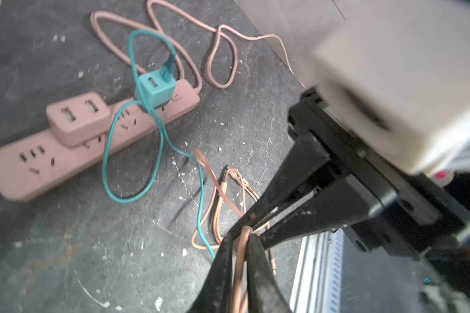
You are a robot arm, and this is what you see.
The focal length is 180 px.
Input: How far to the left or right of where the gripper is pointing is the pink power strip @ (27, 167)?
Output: Left 19.1 cm
